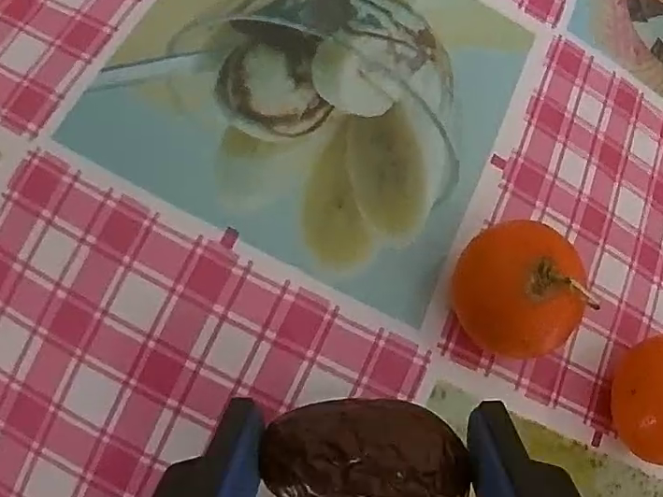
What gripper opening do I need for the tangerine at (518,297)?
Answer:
3.5 cm.
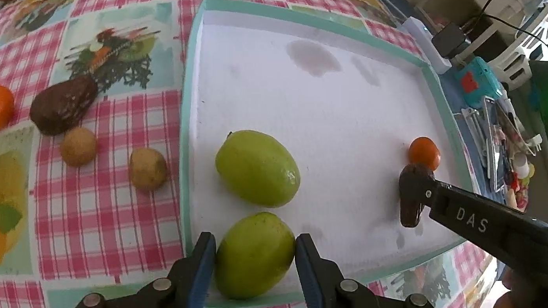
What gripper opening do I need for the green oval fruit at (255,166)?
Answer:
4.9 cm.
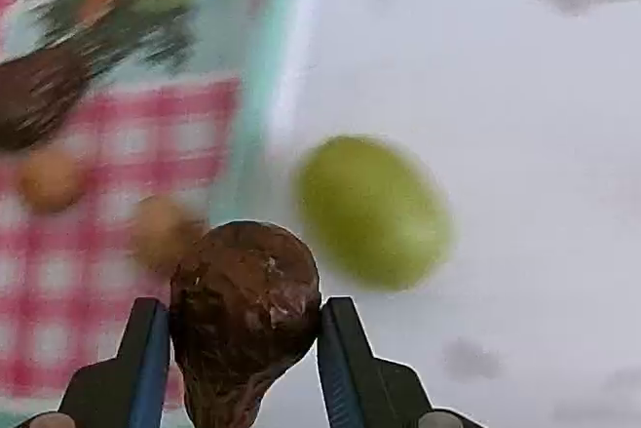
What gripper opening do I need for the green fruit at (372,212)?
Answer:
4.9 cm.
